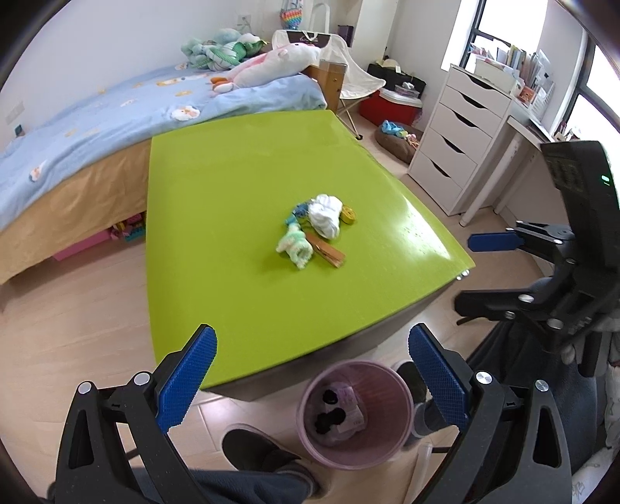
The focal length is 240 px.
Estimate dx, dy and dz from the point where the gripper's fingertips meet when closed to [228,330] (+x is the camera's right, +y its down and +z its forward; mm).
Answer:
(-85, 34, 93)

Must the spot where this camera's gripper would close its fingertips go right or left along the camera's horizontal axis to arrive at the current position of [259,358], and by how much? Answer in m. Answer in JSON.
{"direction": "left", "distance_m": 0.051}

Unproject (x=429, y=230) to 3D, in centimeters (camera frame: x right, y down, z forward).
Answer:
(19.4, -5.3, 35.9)

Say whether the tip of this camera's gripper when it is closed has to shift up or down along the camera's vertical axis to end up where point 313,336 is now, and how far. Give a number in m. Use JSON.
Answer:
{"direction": "down", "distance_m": 0.040}

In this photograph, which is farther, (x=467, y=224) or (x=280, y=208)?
(x=467, y=224)

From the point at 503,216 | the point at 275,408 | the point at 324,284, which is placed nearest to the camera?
the point at 324,284

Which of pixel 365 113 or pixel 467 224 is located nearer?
pixel 467 224

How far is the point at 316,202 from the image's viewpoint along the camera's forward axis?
30.5cm

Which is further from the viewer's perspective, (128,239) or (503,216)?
(503,216)

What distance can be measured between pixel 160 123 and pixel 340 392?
809mm

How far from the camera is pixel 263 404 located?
1.639 ft

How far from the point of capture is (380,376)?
410mm

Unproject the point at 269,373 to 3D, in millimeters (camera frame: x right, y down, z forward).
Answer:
(-47, 119, 233)

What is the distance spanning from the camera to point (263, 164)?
1.295ft

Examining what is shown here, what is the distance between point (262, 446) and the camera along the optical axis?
15.38 inches

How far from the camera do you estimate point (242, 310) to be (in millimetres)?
239

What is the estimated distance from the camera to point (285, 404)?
0.507 m

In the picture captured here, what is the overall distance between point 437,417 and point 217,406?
49.2 cm

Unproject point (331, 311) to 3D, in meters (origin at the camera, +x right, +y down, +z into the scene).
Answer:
(0.020, 0.053, 0.252)

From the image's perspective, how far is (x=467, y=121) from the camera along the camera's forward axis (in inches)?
28.78

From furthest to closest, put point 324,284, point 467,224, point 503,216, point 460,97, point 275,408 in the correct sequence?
1. point 503,216
2. point 467,224
3. point 460,97
4. point 275,408
5. point 324,284

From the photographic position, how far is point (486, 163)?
760 mm

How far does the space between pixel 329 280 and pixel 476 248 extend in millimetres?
166

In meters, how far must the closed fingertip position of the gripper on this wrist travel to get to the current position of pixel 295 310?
0.120

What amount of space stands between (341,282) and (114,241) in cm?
91.4

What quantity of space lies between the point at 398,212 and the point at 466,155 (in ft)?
2.610

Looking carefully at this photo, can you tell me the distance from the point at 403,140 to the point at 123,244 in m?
1.553
